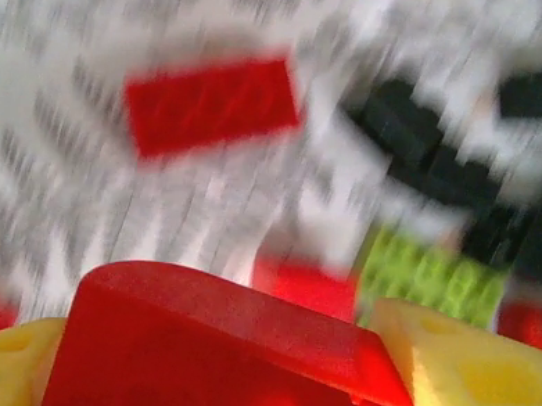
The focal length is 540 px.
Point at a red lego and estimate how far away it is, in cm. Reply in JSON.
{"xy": [190, 372], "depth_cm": 6.7}
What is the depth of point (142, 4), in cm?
21.9
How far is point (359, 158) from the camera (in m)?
0.233
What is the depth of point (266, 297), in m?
0.085
